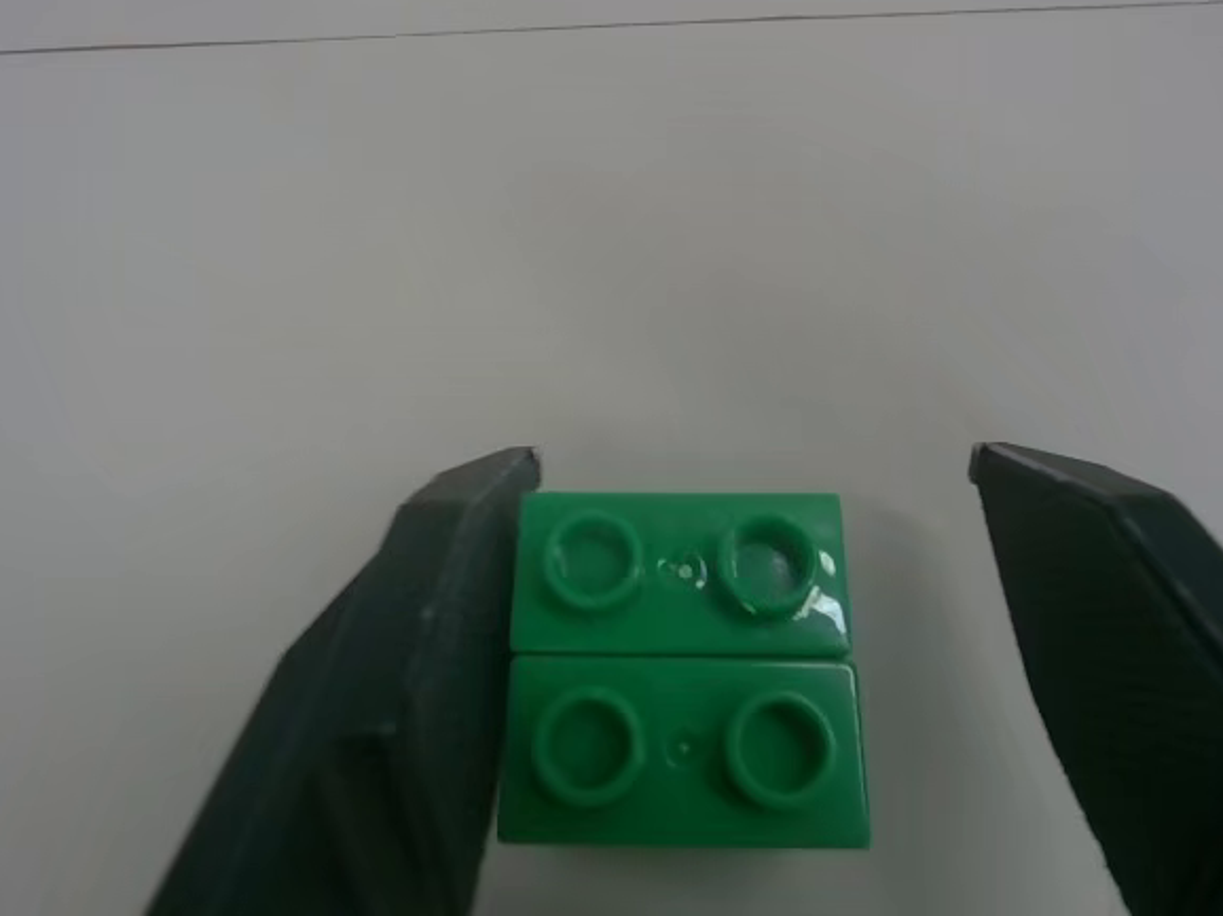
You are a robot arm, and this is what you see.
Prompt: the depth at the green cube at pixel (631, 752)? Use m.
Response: Looks like 0.08 metres.

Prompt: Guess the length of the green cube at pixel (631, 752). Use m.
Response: I'd say 0.03 metres.

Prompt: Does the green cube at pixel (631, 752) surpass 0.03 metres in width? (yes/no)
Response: No

